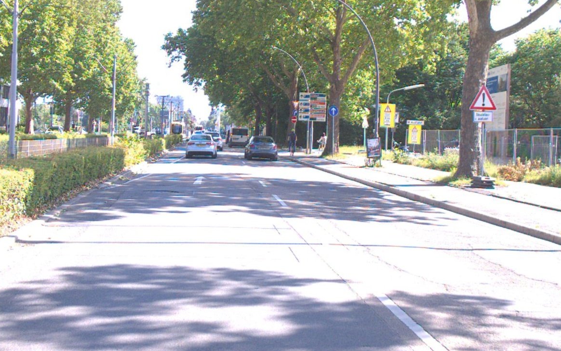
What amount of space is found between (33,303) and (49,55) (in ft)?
244

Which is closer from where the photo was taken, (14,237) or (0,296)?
(0,296)

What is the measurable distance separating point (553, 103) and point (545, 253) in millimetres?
43111

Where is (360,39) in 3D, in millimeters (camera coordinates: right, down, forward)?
(5231, -8523, 51178)

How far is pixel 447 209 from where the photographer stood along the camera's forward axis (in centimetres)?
1785

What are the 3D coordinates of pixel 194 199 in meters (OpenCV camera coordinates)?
(-1.82, 0.48, 16.33)

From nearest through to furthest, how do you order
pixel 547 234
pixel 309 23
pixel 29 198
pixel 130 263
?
pixel 130 263 < pixel 29 198 < pixel 547 234 < pixel 309 23

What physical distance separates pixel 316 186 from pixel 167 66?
56.9 m

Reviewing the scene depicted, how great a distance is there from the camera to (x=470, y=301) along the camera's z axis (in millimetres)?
7428

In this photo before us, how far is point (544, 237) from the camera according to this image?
42.2 feet

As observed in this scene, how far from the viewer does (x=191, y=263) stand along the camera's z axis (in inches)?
341

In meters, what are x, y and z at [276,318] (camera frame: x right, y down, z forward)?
(-0.04, 1.11, 6.41)

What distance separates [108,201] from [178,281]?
26.2 ft

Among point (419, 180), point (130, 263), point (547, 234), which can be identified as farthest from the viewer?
point (419, 180)

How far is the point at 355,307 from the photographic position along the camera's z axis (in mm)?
6842

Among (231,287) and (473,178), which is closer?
(231,287)

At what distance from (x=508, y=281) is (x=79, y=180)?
1159 centimetres

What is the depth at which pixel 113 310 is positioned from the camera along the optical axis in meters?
6.53

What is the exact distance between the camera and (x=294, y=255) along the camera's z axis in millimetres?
9572

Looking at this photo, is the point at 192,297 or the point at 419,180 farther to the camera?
the point at 419,180

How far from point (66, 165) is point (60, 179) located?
0.62 m

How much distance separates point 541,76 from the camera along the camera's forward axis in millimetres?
53530

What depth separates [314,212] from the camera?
1505cm
